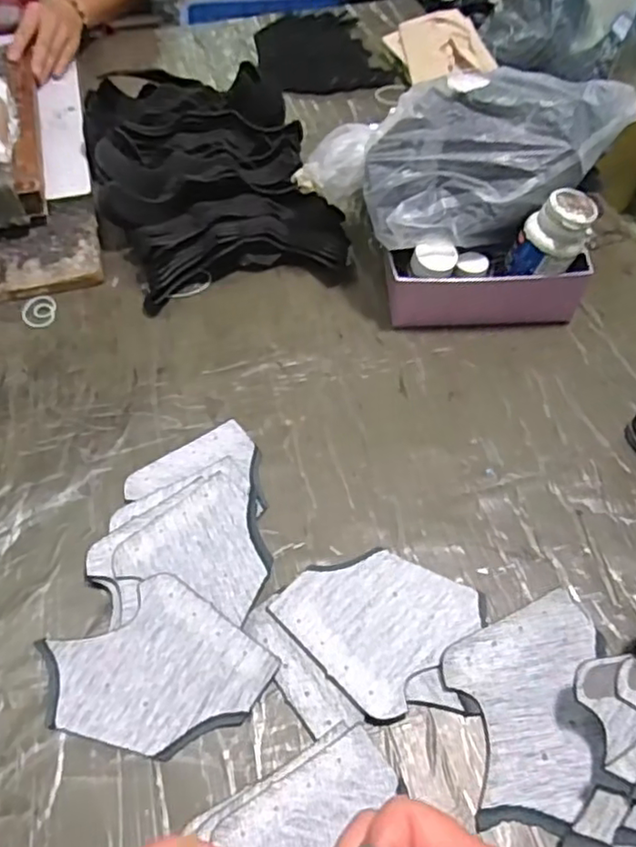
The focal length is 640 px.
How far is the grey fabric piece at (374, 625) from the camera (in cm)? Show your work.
Endpoints: (283, 589), (406, 712)
Physical span ≈ 11.8 cm
Span in the image = √((406 − 283)² + (712 − 589)²) = 174 px
Distance from the camera = focal length × physical span ÷ span in the image = 640 × 11.8 ÷ 174 = 43.4 cm
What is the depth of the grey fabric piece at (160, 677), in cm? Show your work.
Endpoints: (61, 731), (232, 622)
Physical span ≈ 12.9 cm
Span in the image = √((232 − 61)² + (731 − 622)²) = 203 px
Distance from the camera = focal length × physical span ÷ span in the image = 640 × 12.9 ÷ 203 = 40.7 cm
